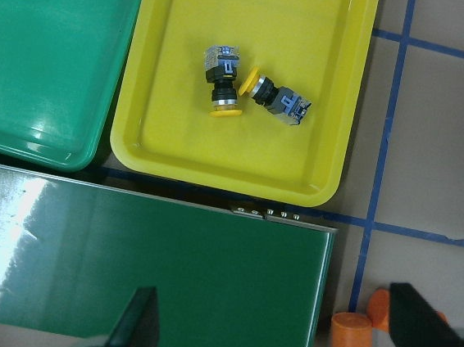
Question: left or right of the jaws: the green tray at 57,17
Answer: left

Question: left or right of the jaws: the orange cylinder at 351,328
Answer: right

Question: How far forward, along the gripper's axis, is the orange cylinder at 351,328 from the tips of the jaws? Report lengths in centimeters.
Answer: 25.7

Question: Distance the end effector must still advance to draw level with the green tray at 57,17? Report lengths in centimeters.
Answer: 30.2

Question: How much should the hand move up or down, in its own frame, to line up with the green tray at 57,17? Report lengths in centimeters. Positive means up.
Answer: 18.7

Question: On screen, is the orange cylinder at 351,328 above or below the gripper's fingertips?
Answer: below

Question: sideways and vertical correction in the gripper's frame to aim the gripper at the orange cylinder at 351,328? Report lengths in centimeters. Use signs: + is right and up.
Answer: (11.1, -16.8)

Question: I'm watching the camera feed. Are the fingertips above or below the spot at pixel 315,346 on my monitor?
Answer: above

